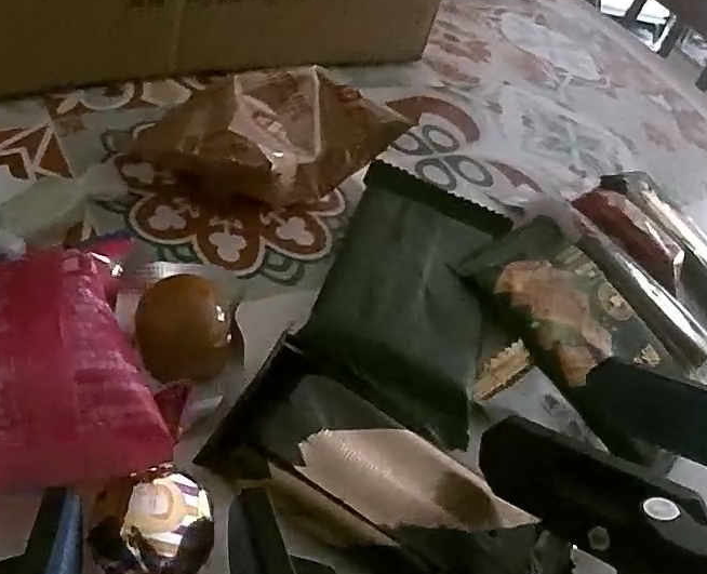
The distance between the camera and the point at <335, 146> comes out to 19.9 cm.
Straight-line distance, the point at <432, 292> to the point at <250, 526>: 10.0 cm.
From the viewpoint of this photo, the point at <250, 526> is 10.1 cm away.
The estimated distance from the point at <327, 130> to the point at <55, 236> is 8.5 cm.
The depth at the point at <432, 292> is 18.6 cm.
The estimated depth of the point at <55, 236> from the camera is 16.9 cm.
